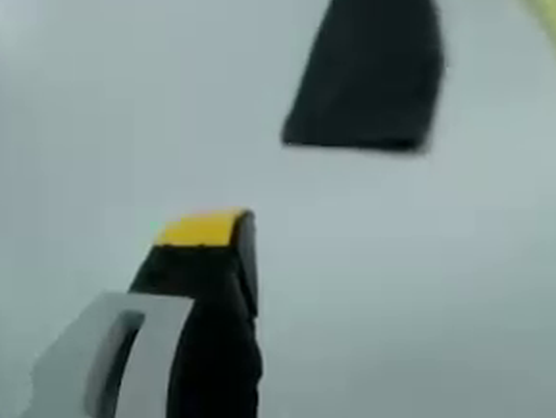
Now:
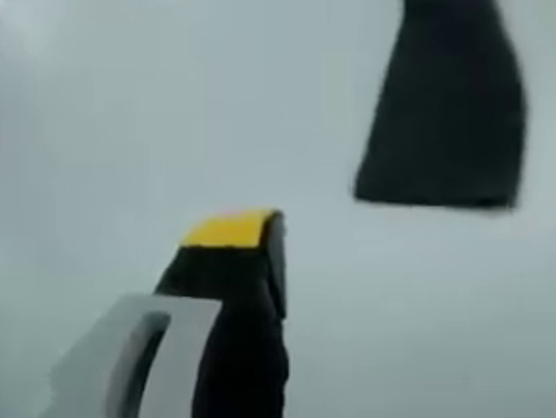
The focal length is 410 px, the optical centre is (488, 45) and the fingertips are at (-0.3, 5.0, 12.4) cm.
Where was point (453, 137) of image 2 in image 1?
[372, 86]
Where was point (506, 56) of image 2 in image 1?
[427, 14]
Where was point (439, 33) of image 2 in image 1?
out of view
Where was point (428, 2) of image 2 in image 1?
out of view
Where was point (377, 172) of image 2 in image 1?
[303, 119]
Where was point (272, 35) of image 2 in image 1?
[222, 4]
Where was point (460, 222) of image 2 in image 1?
[375, 164]
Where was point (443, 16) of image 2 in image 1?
out of view
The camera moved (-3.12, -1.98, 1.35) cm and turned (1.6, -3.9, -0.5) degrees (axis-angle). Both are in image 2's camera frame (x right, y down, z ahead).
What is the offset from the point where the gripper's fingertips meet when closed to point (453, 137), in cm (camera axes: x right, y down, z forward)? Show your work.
Same point in image 1: (372, 86)
Lens distortion: small
With the camera's turn undone = (372, 86) rotated by (-1.6, 3.9, 0.5) degrees = (401, 96)
Parallax in x = 401 - 453 = -52 px
Pixels from centre = 401 - 488 = -87 px
Depth = (focal length · move right - pixels from centre · move ahead) / parallax = (410 · (-3.12) - (-87) · 1.35) / (-52) = (-1279.2 - (-117.45)) / (-52) = -1161.75 / (-52) = 22.3 cm
Right of the camera = (x - centre x) · depth / focal length = (453 - 488) · 22.3 / 410 = -1.9 cm
Down from the camera = (y - centre y) · depth / focal length = (137 - 45) · 22.3 / 410 = 5.0 cm
From the fingertips = (right, down, depth) - fingertips = (-1.9, 5.0, 22.3) - (-0.3, 5.0, 12.4) = (-1.6, 0.0, 9.9) cm
Would the fingertips close on that exact spot? no
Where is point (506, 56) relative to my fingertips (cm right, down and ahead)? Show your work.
Same point in image 1: (427, 14)
Lens distortion: small
With the camera's turn undone = (427, 14) rotated by (-1.6, 3.9, 0.5) degrees = (456, 25)
Parallax in x = 456 - 506 = -50 px
Pixels from centre = 456 - 488 = -32 px
Depth = (focal length · move right - pixels from centre · move ahead) / parallax = (410 · (-3.12) - (-32) · 1.35) / (-50) = (-1279.2 - (-43.2)) / (-50) = -1236 / (-50) = 24.7 cm
Right of the camera = (x - centre x) · depth / focal length = (506 - 488) · 24.7 / 410 = 1.1 cm
Down from the camera = (y - centre y) · depth / focal length = (56 - 45) · 24.7 / 410 = 0.7 cm
From the fingertips = (right, down, depth) - fingertips = (1.1, 0.7, 24.7) - (-0.3, 5.0, 12.4) = (1.4, -4.3, 12.3) cm
Would the fingertips close on that exact spot? no
